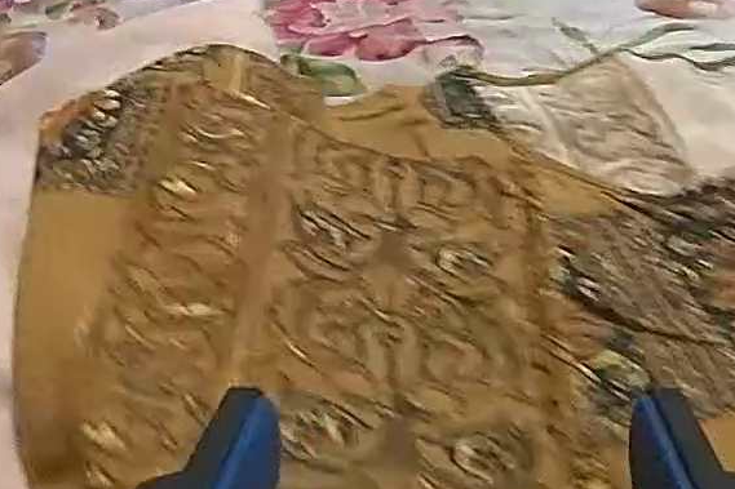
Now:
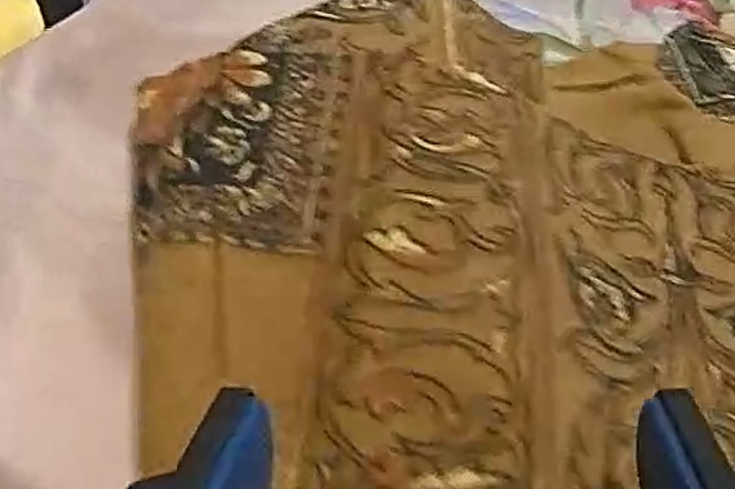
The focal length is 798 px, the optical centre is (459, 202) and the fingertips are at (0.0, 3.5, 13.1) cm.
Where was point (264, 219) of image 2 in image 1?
[103, 176]
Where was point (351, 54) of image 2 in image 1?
[169, 87]
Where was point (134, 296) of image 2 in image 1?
[25, 227]
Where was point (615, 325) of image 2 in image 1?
[331, 248]
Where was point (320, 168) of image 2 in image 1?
[141, 150]
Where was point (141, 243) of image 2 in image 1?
[32, 199]
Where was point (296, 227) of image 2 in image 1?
[121, 181]
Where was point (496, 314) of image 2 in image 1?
[233, 225]
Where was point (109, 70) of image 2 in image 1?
[26, 112]
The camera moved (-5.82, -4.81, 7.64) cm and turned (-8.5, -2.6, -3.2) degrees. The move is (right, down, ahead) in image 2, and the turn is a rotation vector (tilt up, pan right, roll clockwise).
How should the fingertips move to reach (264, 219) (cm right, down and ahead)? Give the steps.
Match in image 1: (103, 176)
Lens distortion: significant, but it mostly cancels in the depth
Corrected for the turn = (103, 176) rotated by (8.5, 2.6, 3.2) degrees = (145, 39)
Disparity in y = 39 - 219 = -180 px
Pixels from centre = 39 - 202 = -163 px
Depth = (focal length · move down - pixels from centre · move ahead) / disparity = (798 · (-4.81) - (-163) · 7.64) / (-180) = (-3838.38 - (-1245.32)) / (-180) = -2593.06 / (-180) = 14.4 cm
Right of the camera = (x - centre x) · depth / focal length = (264 - 459) · 14.4 / 798 = -3.5 cm
Down from the camera = (y - centre y) · depth / focal length = (219 - 202) · 14.4 / 798 = 0.3 cm
Offset = (right, down, depth) - fingertips = (-3.5, 0.3, 14.4) - (0.0, 3.5, 13.1) = (-3.5, -3.2, 1.3) cm
Between the fingers? no
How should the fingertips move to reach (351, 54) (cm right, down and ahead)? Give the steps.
Match in image 1: (169, 87)
Lens distortion: too large to triangulate
Estimated depth ≈ 16.9 cm
Right of the camera = (x - centre x) · depth / focal length = (351 - 459) · 16.9 / 798 = -2.3 cm
Down from the camera = (y - centre y) · depth / focal length = (54 - 202) · 16.9 / 798 = -3.1 cm
Offset = (right, down, depth) - fingertips = (-2.3, -3.1, 16.9) - (0.0, 3.5, 13.1) = (-2.3, -6.6, 3.8) cm
Between the fingers? no
